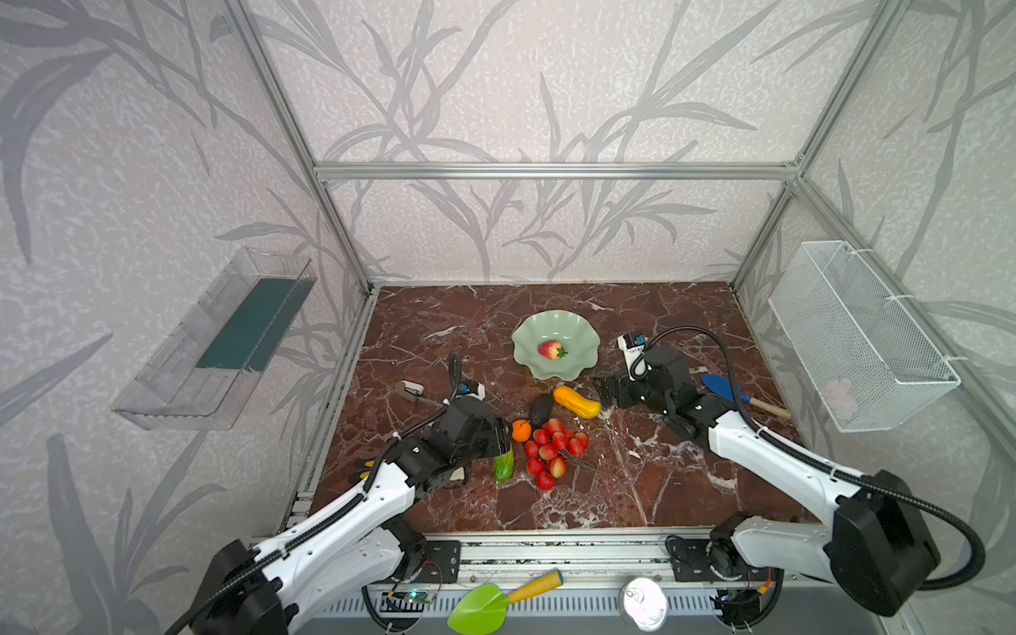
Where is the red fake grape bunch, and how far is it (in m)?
(550, 446), 0.838 m
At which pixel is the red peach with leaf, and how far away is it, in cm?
(553, 351), 103.0 cm
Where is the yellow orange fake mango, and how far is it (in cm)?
(588, 409), 92.4 cm
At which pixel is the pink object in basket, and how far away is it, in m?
(838, 393), 0.752 m
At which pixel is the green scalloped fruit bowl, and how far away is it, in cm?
(575, 334), 108.3 cm
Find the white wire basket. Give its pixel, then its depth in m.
(851, 369), 0.803 m
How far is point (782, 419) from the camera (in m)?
0.94
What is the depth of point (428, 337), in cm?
111.2
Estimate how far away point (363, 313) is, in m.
1.21
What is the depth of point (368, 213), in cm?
107.3
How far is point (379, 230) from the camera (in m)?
1.12
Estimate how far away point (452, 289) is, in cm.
123.2
